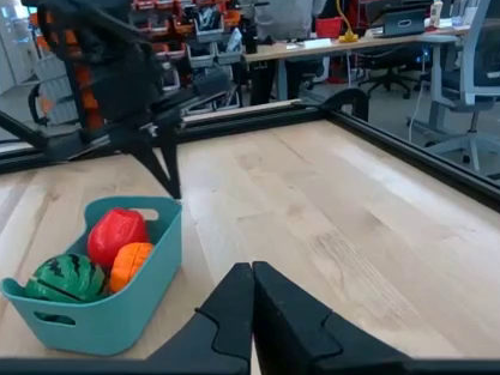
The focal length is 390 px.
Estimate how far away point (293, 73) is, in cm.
257.4
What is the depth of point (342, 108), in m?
0.719
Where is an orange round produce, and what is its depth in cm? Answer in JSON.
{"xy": [133, 253], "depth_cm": 29.5}
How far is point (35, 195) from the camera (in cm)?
57.1
